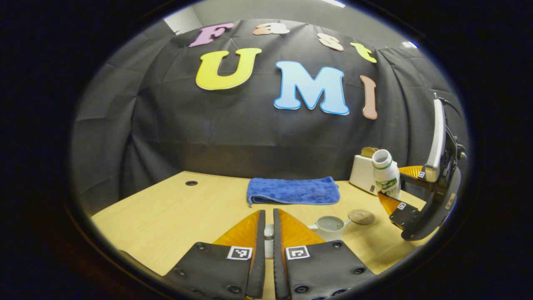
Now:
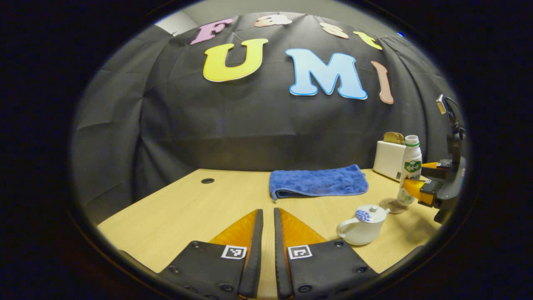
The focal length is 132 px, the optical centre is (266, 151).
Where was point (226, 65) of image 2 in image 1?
[218, 73]
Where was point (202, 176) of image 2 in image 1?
[186, 178]
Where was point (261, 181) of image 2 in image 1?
[241, 186]
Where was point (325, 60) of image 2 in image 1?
[312, 74]
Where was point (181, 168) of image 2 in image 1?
[167, 169]
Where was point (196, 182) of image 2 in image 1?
[180, 183]
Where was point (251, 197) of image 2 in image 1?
[230, 201]
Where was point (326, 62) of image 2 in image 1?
[313, 76]
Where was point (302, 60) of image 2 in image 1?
[291, 73]
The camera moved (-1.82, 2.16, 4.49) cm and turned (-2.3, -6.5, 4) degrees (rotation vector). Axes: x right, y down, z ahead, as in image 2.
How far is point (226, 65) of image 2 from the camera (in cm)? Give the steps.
Match in image 1: (218, 73)
Lens distortion: too large to triangulate
Depth by eye ≈ 50.0 cm
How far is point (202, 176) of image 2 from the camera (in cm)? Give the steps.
Match in image 1: (186, 178)
Lens distortion: too large to triangulate
Depth by eye ≈ 55.7 cm
